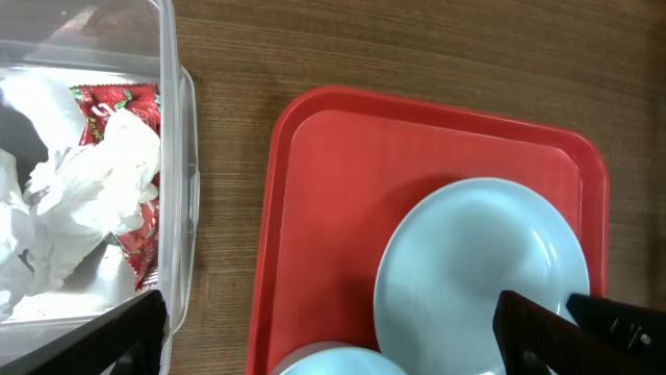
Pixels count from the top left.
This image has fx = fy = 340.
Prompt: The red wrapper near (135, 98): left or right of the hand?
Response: Pretty sure it's left.

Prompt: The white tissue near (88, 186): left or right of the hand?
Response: Pretty sure it's left.

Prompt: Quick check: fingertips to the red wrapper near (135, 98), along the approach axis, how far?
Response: About 13.8 cm, forward only.

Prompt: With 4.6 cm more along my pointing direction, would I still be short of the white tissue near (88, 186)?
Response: Yes.

